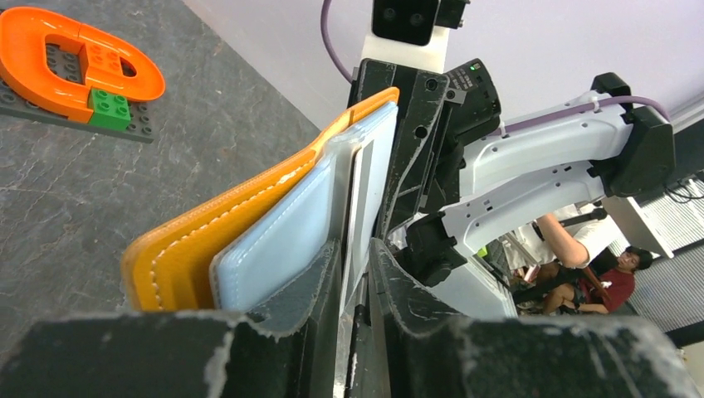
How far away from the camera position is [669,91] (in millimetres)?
671

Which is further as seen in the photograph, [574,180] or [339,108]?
[339,108]

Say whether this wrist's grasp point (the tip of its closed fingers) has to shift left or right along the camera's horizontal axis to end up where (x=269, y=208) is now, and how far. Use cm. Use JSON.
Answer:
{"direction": "left", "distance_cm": 2.3}

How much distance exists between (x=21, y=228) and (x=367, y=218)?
278 mm

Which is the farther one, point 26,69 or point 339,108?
point 339,108

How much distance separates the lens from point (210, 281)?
0.280 ft

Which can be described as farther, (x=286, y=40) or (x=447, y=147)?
(x=286, y=40)

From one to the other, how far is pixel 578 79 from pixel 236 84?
62.5 centimetres

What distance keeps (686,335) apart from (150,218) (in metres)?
4.535

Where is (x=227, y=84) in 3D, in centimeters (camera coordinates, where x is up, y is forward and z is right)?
(18.7, 57.4, -21.0)

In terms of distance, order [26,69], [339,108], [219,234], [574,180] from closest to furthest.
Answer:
[219,234] < [26,69] < [574,180] < [339,108]

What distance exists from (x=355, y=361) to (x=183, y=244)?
1.365ft

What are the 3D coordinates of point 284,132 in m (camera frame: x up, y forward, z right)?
(0.118, 0.623, -0.128)

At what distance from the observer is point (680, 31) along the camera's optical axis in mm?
610

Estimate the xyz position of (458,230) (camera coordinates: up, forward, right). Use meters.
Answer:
(-0.042, 0.491, 0.138)

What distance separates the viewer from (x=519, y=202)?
0.461 m

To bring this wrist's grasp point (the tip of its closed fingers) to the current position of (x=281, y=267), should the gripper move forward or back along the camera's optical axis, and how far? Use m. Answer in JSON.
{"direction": "back", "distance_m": 0.045}

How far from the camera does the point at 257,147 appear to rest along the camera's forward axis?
545 millimetres

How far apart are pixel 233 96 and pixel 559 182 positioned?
0.486m

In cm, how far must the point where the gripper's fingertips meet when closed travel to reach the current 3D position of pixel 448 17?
17.0

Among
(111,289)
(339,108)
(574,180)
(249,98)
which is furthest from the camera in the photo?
(339,108)

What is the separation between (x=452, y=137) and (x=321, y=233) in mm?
242

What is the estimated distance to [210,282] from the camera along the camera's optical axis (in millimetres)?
86

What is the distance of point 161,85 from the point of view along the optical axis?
422 millimetres

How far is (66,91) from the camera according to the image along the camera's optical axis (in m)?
0.327

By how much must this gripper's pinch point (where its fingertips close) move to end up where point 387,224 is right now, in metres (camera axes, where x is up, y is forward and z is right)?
(0.005, 0.046, 0.018)

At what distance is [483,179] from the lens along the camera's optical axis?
38.5 cm
